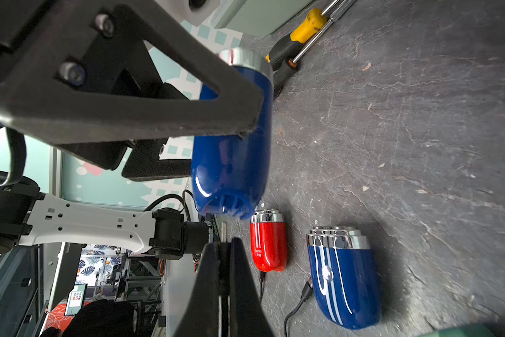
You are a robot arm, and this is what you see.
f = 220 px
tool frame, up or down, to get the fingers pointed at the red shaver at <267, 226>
down

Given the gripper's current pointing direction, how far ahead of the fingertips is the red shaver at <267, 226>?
approx. 0.14 metres

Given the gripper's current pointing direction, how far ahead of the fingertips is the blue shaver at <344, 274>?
approx. 0.05 metres

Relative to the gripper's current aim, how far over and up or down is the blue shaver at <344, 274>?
right 0.10 metres and down 0.08 metres

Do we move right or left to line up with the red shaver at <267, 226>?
right

